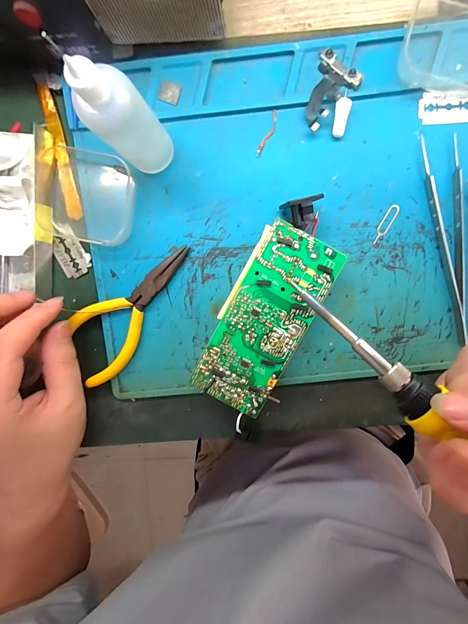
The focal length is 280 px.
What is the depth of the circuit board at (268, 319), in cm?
20.8
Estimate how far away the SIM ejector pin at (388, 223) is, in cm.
21.0
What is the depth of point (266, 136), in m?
0.202
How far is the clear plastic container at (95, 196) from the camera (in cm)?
20.5
